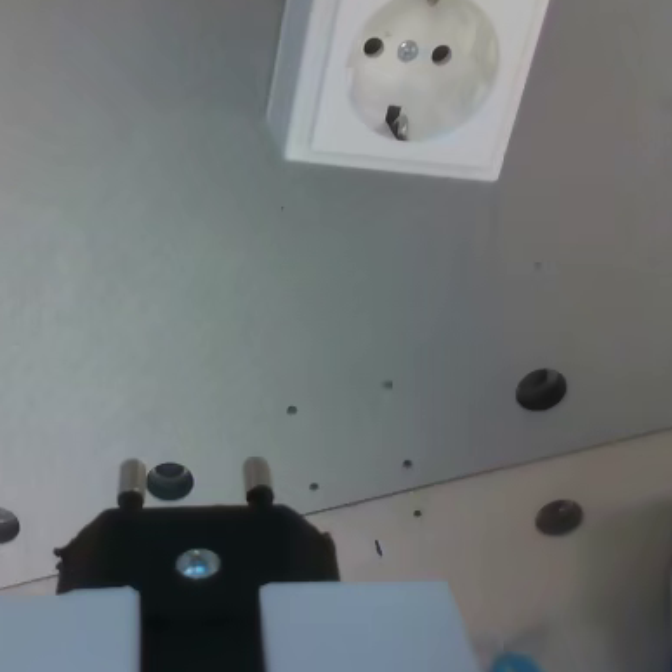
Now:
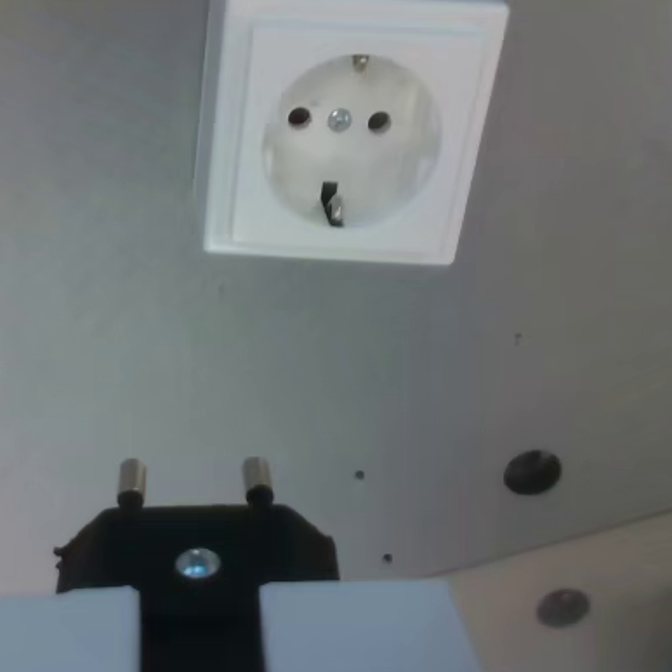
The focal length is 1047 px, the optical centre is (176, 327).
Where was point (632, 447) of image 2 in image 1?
[630, 370]
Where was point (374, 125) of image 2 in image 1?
[436, 57]
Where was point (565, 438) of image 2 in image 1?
[572, 359]
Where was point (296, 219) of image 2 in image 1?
[368, 132]
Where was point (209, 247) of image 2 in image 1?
[288, 155]
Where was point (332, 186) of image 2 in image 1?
[396, 109]
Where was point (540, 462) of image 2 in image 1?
[548, 381]
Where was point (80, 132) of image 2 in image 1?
[171, 57]
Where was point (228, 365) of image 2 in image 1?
[281, 278]
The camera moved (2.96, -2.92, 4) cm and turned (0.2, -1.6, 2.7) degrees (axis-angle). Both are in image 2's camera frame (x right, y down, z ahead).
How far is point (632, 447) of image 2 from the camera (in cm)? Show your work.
Same point in image 1: (630, 370)
Lens distortion: small
Corrected for the turn = (630, 370) rotated by (-0.2, 1.6, -2.7) degrees = (667, 352)
Shift in y = 352 - 447 = -95 px
Pixels from centre = 352 - 327 = 25 px
Depth = (focal length * move down - pixels from centre * move ahead) / shift = (1047 * (-2.92) - 25 * 4) / (-95) = (-3057.24 - 100) / (-95) = -3157.24 / (-95) = 33.2 cm
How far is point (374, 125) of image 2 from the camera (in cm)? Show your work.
Same point in image 1: (436, 57)
Lens distortion: small
Corrected for the turn = (436, 57) rotated by (-0.2, 1.6, -2.7) degrees = (454, 46)
Shift in x = 454 - 374 = 80 px
Pixels from centre = 454 - 176 = 278 px
Depth = (focal length * move right - pixels from centre * move ahead) / shift = (1047 * 2.96 - 278 * 4) / 80 = (3099.12 - 1112) / 80 = 1987.12 / 80 = 24.8 cm
